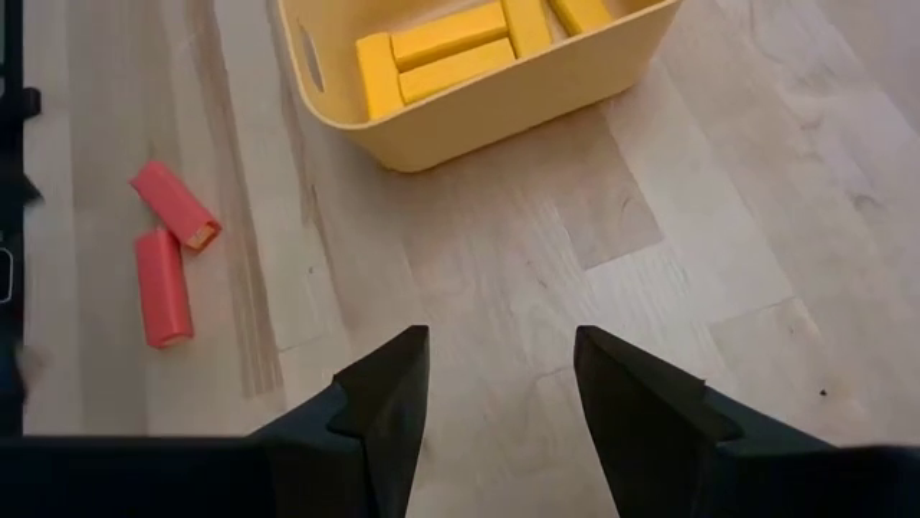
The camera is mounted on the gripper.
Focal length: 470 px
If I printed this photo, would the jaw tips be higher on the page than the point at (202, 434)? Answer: Yes.
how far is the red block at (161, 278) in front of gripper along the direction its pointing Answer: 17.4 cm.
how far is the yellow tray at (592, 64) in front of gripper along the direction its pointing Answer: 15.3 cm.
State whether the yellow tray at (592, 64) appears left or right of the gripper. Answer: Right.
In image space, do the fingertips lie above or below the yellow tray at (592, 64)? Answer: Below.
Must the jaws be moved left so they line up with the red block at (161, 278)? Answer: Yes.
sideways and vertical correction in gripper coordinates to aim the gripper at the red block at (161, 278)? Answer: Left 20.2 cm, then down 5.8 cm.
